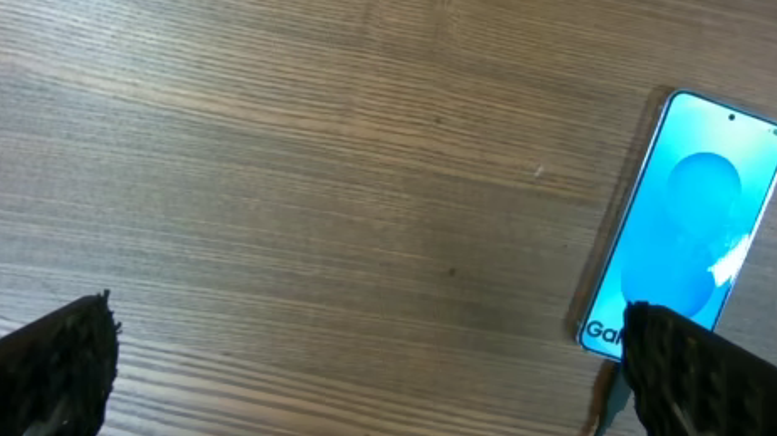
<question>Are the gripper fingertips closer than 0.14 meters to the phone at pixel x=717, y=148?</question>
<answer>No</answer>
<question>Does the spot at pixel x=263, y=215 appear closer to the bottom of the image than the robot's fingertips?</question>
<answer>No</answer>
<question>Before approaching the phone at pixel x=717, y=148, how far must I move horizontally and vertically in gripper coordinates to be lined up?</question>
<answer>Right: 0.175 meters; down: 0.055 meters</answer>
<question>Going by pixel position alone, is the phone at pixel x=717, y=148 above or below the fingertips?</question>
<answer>Above</answer>
